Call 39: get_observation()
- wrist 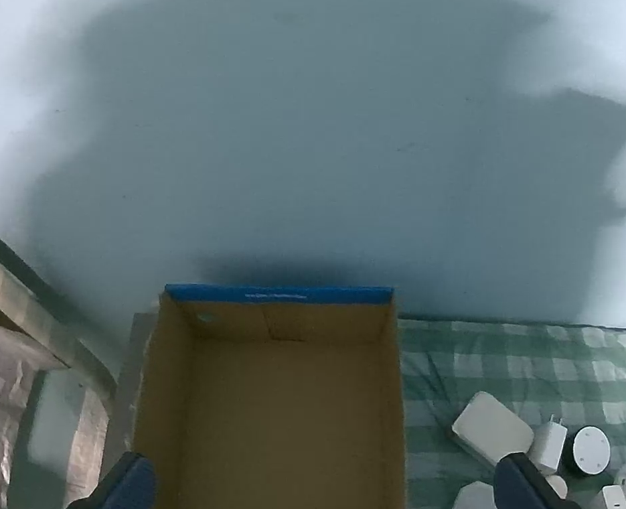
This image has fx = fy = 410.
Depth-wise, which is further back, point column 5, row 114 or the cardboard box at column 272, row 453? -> The cardboard box at column 272, row 453
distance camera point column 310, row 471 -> 37.3 centimeters
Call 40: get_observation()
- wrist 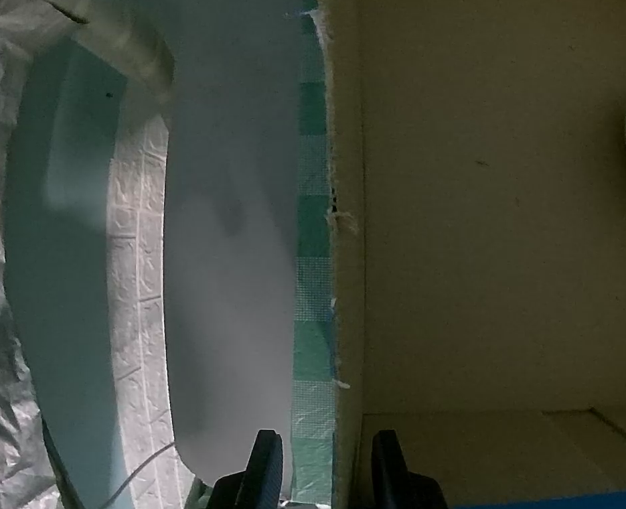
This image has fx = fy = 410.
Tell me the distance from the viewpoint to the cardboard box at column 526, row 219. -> 17.4 centimeters
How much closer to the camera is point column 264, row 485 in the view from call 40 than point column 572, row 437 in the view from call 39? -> 29.5 centimeters
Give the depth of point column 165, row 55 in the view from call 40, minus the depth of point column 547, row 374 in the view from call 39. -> -9.5 centimeters
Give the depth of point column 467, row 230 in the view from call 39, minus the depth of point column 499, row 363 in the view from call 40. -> 19.9 centimeters
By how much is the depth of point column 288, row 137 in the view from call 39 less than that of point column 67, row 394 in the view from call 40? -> 9.8 centimeters
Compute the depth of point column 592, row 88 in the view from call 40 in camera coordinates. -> 17.0 centimeters
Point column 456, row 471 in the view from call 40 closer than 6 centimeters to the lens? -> Nope
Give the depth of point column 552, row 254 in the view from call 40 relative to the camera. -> 17.2 centimeters
